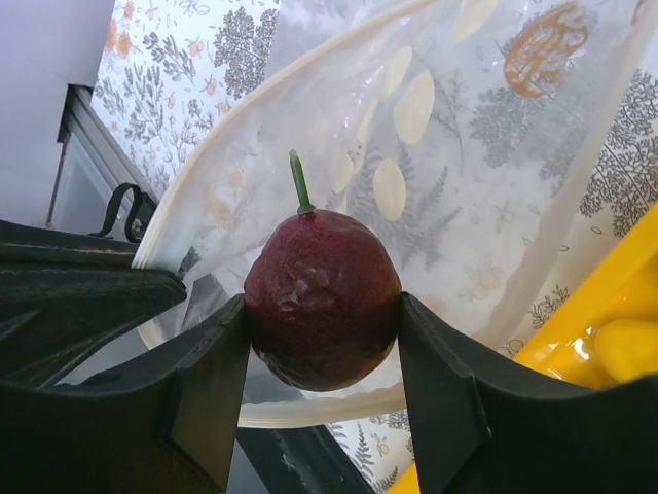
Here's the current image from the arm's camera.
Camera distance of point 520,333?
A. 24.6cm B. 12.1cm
A.
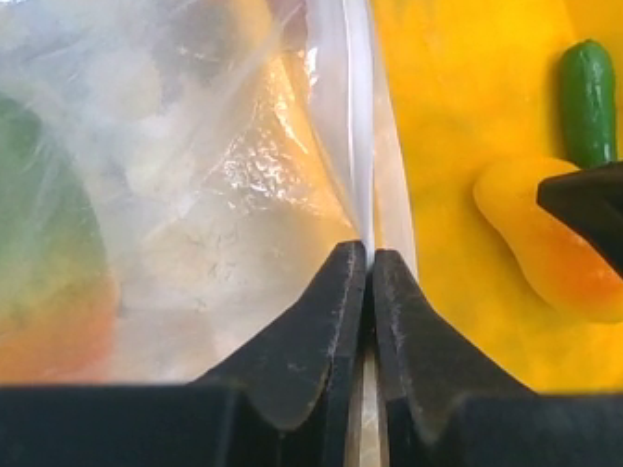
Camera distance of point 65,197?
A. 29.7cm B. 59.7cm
A.
